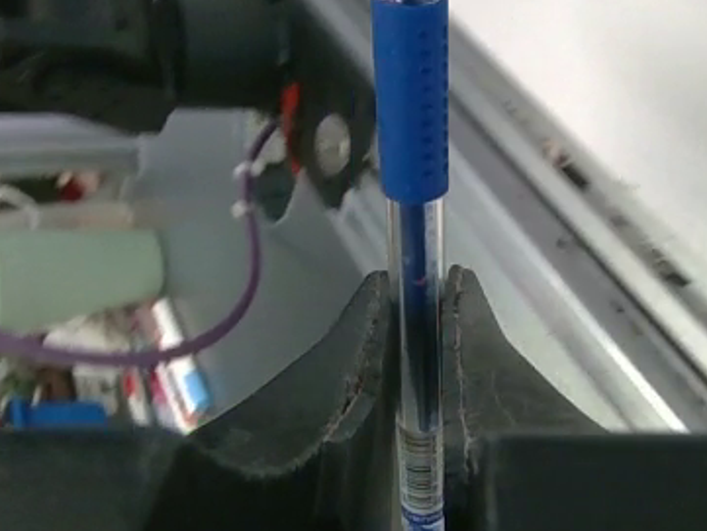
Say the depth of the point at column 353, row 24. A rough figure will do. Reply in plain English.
The camera is separated from the point at column 353, row 24 by 36 cm.
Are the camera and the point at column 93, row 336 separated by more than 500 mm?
Yes.
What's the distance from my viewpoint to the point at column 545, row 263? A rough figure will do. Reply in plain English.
From the viewpoint of this photo, the point at column 545, row 263 is 26 cm away.
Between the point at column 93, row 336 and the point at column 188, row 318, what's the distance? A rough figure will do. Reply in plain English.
The segment joining the point at column 93, row 336 and the point at column 188, row 318 has a length of 16 cm.
